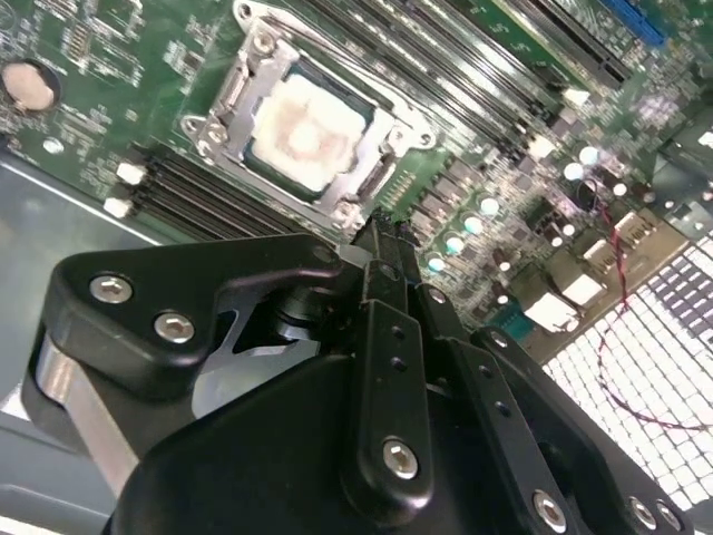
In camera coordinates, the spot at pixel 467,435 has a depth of 8.0 cm.
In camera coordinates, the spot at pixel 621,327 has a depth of 20.4 cm.
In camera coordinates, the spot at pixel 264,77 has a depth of 18.7 cm.
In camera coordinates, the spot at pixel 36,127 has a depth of 20.6 cm.
